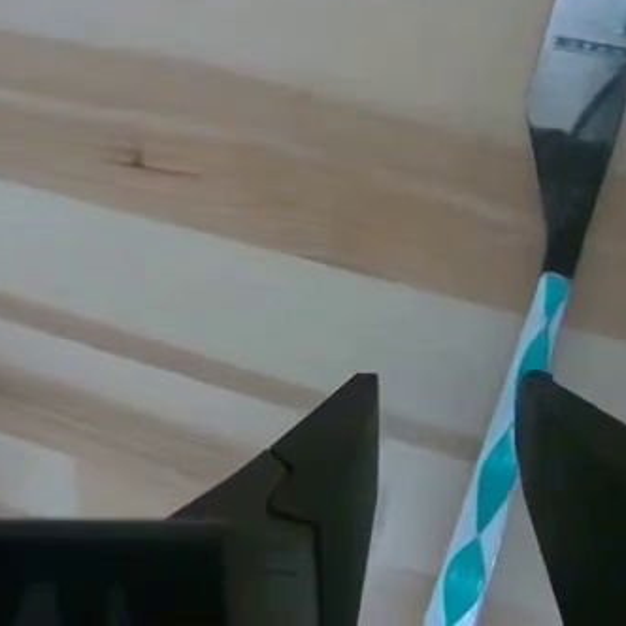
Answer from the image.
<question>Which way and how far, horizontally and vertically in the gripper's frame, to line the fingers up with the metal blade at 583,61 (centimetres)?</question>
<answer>right by 2.8 cm / up by 5.5 cm</answer>
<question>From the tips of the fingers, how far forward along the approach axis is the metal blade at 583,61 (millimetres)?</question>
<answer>roughly 34 mm</answer>
